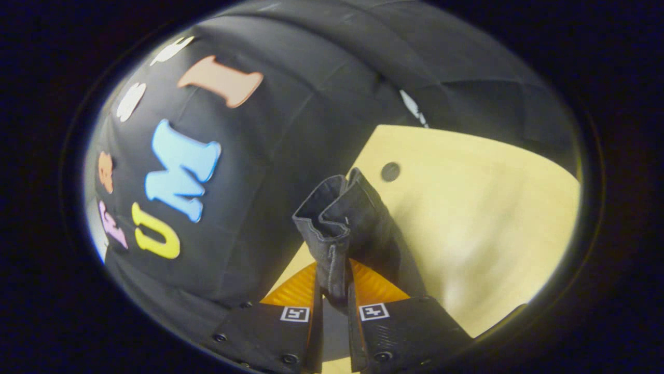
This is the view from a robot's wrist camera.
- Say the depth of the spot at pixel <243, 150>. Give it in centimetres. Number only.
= 46.0
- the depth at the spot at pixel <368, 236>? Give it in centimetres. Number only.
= 14.7
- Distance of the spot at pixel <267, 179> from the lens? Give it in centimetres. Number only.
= 53.8
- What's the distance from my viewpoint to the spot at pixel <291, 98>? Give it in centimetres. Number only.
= 45.6
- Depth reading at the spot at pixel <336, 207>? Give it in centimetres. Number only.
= 12.4
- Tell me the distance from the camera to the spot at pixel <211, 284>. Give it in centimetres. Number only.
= 55.9
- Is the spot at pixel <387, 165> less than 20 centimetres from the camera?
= no
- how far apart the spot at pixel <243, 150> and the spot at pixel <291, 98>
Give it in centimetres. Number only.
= 24.6
